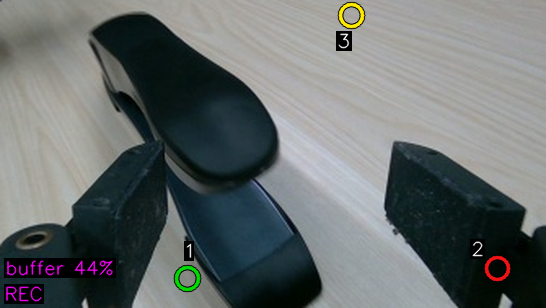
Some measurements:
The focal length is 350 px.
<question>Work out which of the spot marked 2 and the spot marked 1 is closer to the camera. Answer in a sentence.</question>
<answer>The nearer one is the spot marked 2.</answer>
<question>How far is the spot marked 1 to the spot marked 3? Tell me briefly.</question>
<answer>Somewhere around 0.261 m.</answer>
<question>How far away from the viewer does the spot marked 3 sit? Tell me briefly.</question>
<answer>About 0.320 m from the camera.</answer>
